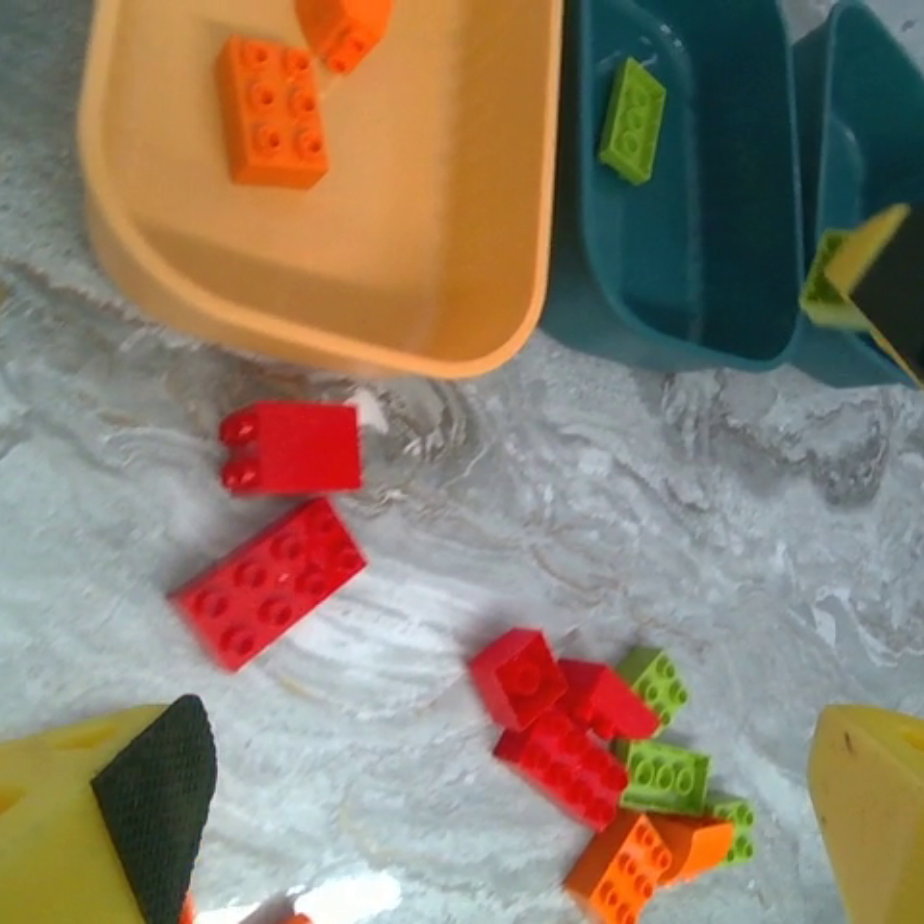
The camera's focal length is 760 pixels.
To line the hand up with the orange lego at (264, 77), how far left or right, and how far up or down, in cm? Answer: Left: 9.0 centimetres, up: 8.1 centimetres.
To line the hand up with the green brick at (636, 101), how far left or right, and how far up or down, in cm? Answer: Right: 7.4 centimetres, up: 7.3 centimetres.
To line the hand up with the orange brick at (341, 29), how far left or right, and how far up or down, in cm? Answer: Left: 6.5 centimetres, up: 9.9 centimetres.
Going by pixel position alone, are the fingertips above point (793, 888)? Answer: Yes.
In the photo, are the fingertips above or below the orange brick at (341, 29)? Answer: Below.
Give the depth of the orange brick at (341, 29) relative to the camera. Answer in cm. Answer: Approximately 29.8 centimetres.
